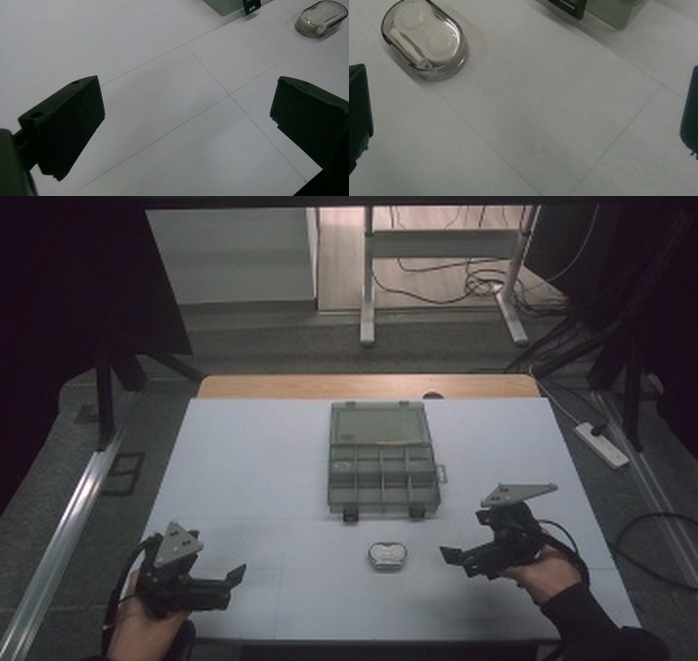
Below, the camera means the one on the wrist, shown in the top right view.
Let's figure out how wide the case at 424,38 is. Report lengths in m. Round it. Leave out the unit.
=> 0.04
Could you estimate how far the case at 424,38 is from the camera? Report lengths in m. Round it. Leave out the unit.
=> 0.20
